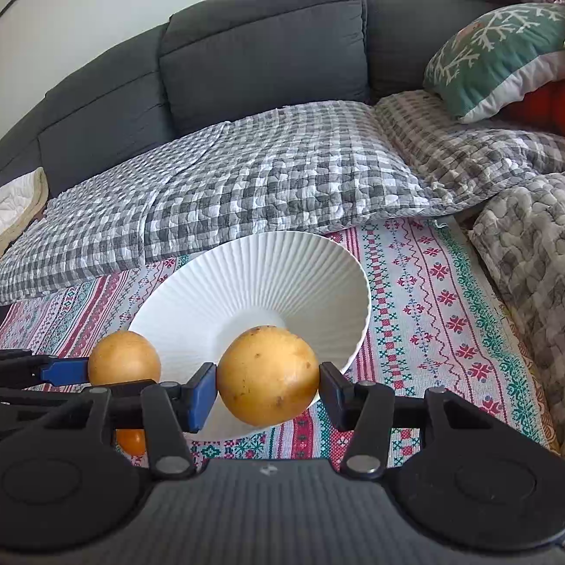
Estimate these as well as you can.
- Which direction, left or right in the image, do you nudge the smooth orange tomato near (131, 440) to move it nearer the speckled yellow fruit near (268, 367)?
- right
- If a background remover erased everything farther away than the nearer of the smooth orange tomato near (131, 440) and the speckled yellow fruit near (268, 367), would the smooth orange tomato near (131, 440) be erased?
- yes
- If a robot asked for the rightmost of the smooth orange tomato near (131, 440) and the speckled yellow fruit near (268, 367) picked the smooth orange tomato near (131, 440), did it make a mistake?
- yes
